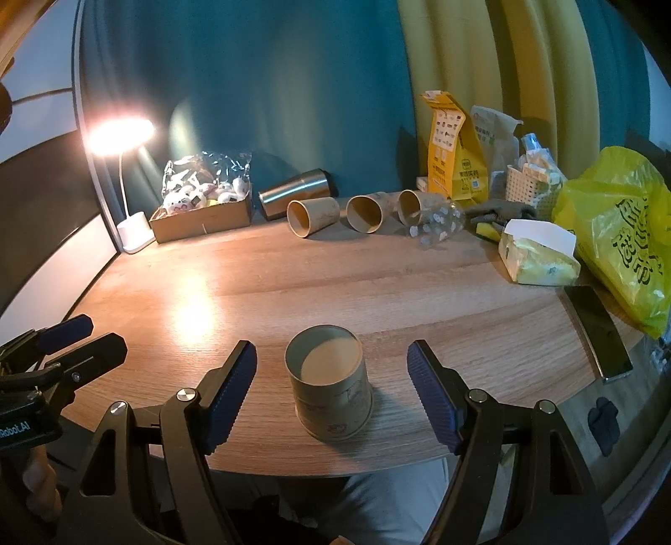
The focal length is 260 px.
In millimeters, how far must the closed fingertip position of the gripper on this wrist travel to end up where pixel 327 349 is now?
49

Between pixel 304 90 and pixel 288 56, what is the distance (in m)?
0.098

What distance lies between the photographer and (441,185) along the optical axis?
19.73 inches

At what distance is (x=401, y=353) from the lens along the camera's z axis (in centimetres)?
25.6

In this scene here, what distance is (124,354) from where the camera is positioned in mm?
104

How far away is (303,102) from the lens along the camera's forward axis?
51.3cm

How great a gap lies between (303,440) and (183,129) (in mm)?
672

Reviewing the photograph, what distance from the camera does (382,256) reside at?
406 mm

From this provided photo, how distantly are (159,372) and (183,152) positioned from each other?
53.0 centimetres

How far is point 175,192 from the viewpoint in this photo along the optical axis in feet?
1.655

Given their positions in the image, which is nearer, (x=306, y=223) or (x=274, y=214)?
(x=306, y=223)

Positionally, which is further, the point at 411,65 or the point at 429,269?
the point at 411,65

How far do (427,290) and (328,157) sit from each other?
0.435 m

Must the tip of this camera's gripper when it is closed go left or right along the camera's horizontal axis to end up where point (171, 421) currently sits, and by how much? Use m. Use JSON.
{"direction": "left", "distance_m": 0.051}

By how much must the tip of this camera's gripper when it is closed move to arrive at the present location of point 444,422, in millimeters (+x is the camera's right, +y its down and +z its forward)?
(37, 14, -57)

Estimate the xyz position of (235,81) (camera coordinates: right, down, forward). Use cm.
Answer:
(-22.8, -44.9, 44.9)

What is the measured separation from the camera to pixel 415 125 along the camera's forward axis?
22.68 inches

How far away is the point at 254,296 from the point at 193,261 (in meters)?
0.197

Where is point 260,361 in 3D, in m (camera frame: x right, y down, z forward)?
(-0.080, 0.096, 0.265)

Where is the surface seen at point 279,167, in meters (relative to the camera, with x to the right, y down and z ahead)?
(-0.139, -0.274, 0.620)

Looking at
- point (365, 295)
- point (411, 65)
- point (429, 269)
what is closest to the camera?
point (365, 295)

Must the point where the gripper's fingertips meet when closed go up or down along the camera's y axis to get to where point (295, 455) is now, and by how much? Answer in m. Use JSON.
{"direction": "down", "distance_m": 0.117}

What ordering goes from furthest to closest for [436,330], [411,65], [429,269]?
1. [411,65]
2. [429,269]
3. [436,330]

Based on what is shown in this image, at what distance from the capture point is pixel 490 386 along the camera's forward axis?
0.204m

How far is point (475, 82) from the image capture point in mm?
448

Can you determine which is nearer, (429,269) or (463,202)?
(429,269)

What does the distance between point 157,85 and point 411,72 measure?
629mm
